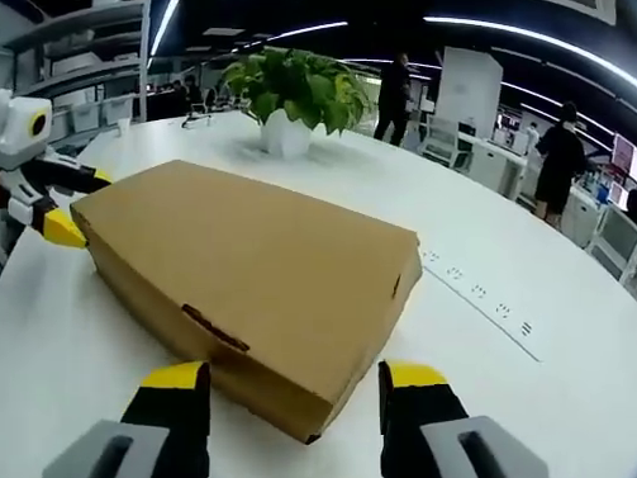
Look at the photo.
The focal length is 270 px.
what depth is the spot at pixel (361,306) at 12.5 cm.
Quick one: depth of the spot at pixel (481,99)? 400.5 cm.
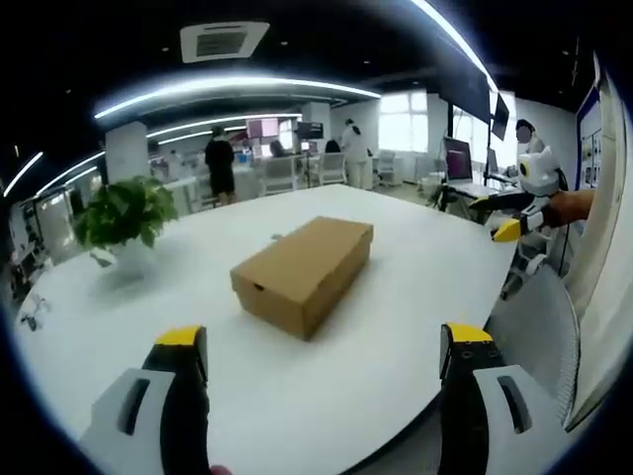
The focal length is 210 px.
what depth is the spot at pixel (318,333) at 31.6 cm.
Quick one: depth of the spot at pixel (282,58)? 294.6 cm.
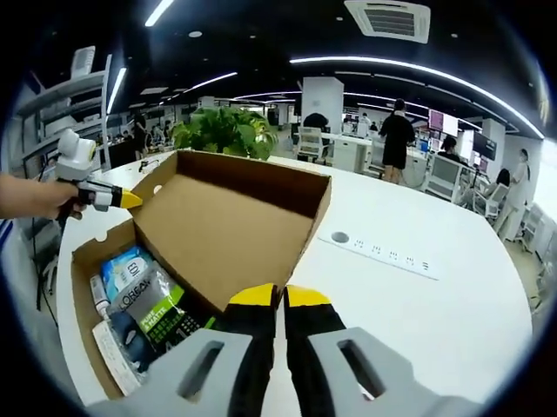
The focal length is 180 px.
what depth is the spot at pixel (228,315) at 7.3 cm.
Quick one: depth of the spot at pixel (288,49)? 293.4 cm.
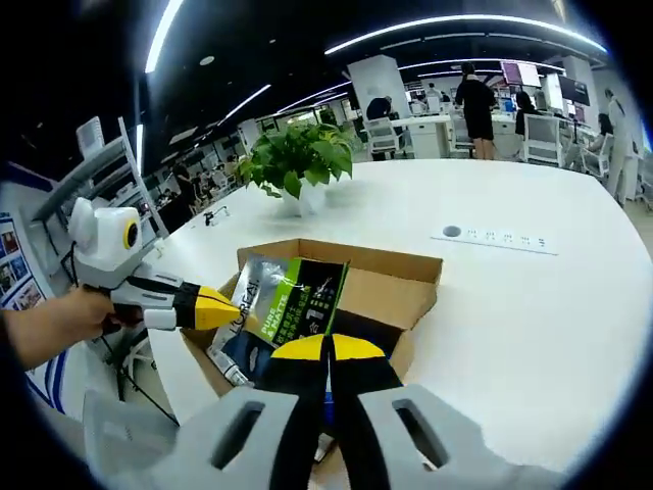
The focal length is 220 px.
what depth is the spot at pixel (189,162) at 522.2 cm.
Quick one: depth of the spot at pixel (416,233)? 43.5 cm.
